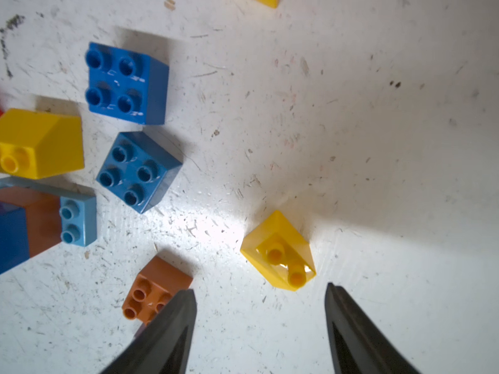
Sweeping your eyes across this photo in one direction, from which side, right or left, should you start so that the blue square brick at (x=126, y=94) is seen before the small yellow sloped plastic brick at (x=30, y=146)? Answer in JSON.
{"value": "right"}

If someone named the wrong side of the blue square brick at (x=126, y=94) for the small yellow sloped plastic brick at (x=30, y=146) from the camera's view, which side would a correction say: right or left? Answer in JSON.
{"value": "left"}

